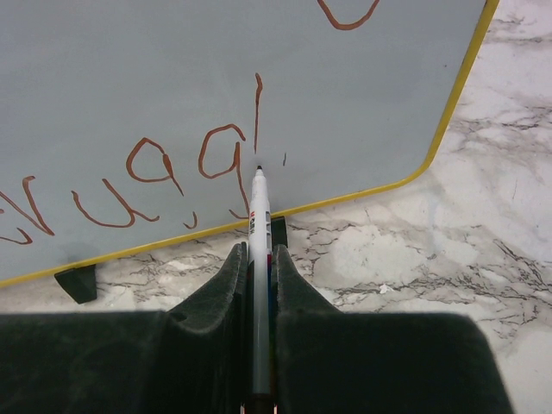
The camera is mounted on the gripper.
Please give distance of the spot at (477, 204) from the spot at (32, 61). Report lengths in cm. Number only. 28.8
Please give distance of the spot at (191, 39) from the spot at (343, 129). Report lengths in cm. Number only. 10.4
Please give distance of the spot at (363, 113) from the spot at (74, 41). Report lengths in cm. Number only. 15.0
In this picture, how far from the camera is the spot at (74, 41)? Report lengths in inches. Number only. 5.2
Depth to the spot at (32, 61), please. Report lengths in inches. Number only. 5.2
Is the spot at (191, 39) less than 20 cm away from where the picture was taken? yes
